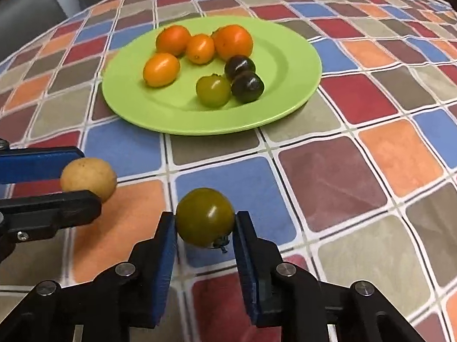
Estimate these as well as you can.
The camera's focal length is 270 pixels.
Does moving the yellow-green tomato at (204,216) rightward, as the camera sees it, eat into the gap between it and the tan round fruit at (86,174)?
no
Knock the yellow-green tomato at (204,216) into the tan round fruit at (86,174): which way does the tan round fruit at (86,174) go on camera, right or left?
left
